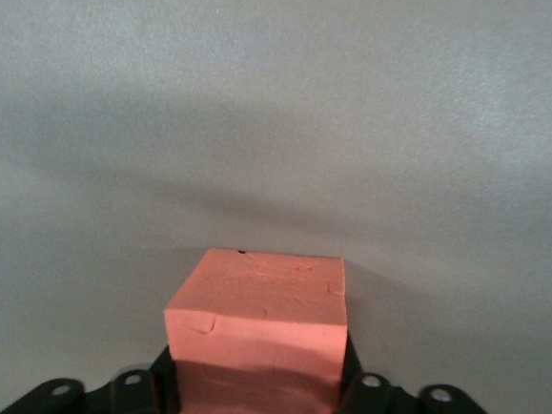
Input: How far would I have to move to get from the spot at 548,161 to the spot at 227,14 in a straight line (cm)?
Output: approx. 13.9 cm
Input: In the actual world, the spot at 245,267 is how far from the spot at 228,13 (cm)?
Output: approx. 10.1 cm
Input: Estimate depth: the spot at 227,14. Give it in cm.
Output: approx. 14.7 cm
Input: what depth is the spot at 315,66 at
Give it in cm.
Output: approx. 14.7 cm
Input: What's the spatial distance between the spot at 533,305 and the spot at 160,225 (cm)?
Output: approx. 17.1 cm
Input: How far is the spot at 228,13 from where the picture was taken (cm)?
Output: approx. 14.7 cm
Input: How far is the spot at 245,267 from me, looking through this camera (cm)?
Output: approx. 15.3 cm
Input: Estimate depth: the spot at 533,305. Give it in cm.
Output: approx. 15.6 cm
